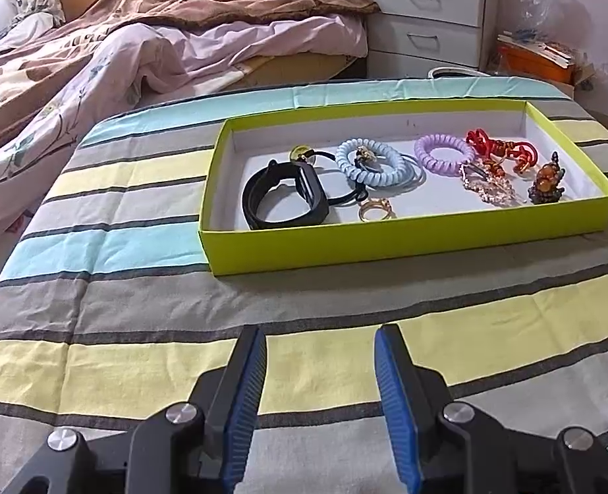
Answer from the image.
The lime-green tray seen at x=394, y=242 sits 23 centimeters from the camera.
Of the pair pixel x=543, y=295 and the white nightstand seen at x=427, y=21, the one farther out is the white nightstand seen at x=427, y=21.
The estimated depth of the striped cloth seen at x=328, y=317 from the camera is 21 centimeters.
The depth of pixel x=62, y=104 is 57 centimeters.
